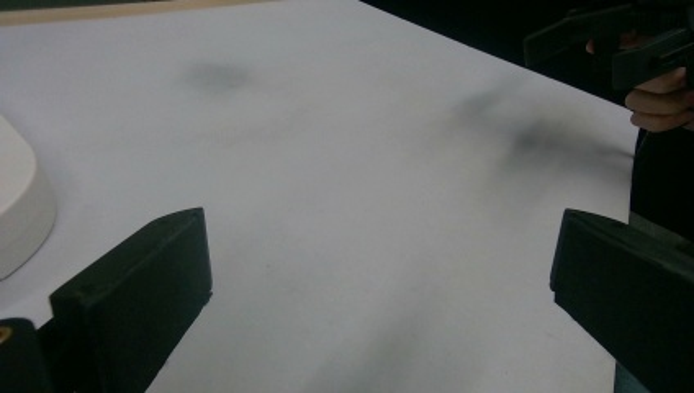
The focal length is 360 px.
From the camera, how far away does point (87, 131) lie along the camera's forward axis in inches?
8.94

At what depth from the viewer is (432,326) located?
0.575 ft

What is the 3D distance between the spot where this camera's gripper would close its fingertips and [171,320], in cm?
6.4

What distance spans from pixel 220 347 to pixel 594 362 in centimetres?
18.3

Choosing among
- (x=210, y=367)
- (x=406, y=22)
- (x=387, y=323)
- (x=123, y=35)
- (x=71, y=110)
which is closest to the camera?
(x=210, y=367)

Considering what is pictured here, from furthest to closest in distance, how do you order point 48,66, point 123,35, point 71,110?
point 123,35 → point 48,66 → point 71,110

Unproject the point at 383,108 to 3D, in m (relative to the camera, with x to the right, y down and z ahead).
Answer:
(0.034, -0.082, 0.333)

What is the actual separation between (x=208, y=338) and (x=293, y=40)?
35.8 cm

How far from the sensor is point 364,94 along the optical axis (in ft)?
1.140

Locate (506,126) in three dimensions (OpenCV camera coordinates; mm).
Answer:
(162, -71, 360)

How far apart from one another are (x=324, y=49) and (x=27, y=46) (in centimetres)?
26.9

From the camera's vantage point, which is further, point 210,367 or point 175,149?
point 175,149

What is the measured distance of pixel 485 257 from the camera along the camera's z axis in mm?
218

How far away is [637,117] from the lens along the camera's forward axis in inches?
11.39

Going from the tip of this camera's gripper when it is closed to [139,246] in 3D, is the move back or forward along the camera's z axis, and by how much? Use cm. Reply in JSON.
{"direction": "back", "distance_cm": 4.5}

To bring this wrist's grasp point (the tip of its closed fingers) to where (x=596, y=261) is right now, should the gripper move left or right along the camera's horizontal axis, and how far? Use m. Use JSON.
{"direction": "right", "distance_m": 0.043}

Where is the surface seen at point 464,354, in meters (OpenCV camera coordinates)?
(0.055, 0.075, 0.168)

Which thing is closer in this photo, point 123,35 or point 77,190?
point 77,190

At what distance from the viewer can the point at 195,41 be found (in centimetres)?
35.7

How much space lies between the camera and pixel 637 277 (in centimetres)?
6.6

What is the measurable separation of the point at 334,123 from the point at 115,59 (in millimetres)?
196

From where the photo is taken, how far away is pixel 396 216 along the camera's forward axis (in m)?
0.228

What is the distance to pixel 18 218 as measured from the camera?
145 mm

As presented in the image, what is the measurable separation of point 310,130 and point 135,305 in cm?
23.1

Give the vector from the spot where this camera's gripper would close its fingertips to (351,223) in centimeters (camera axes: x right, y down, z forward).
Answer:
(-0.7, 0.9, 10.2)

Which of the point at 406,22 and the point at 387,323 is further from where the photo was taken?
the point at 406,22

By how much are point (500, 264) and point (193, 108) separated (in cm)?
24.2
